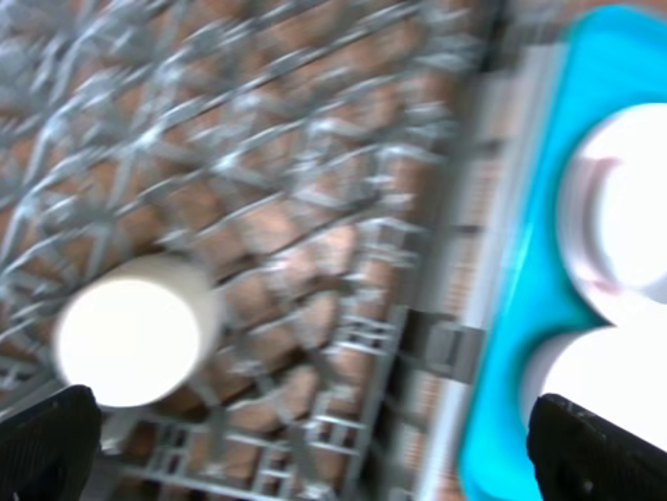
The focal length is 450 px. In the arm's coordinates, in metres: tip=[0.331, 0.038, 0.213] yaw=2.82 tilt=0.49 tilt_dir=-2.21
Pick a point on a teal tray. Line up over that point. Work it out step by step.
Teal tray: at (641, 61)
Where the gripper would land: (261, 302)
Error right in the image ≈ 0.310 m
Error up in the image ≈ 0.197 m
Image right, in the arm's axes = (cos(yaw), sin(yaw)) = (cos(2.82), sin(2.82)) = (-0.949, 0.316)
Image up, in the arm's axes = (-sin(yaw), cos(yaw)) = (-0.316, -0.949)
Move = error right × image right + error up × image up = 0.310 × (-0.949, 0.316) + 0.197 × (-0.316, -0.949) = (-0.356, -0.089) m
Goal = tip + move = (0.331, 0.038) + (-0.356, -0.089) = (-0.025, -0.051) m
Distance to move = √((-0.356)² + (-0.089)²) = 0.367 m
Lined up before the move (within 0.02 m)? 0.367 ≥ 0.02, so no
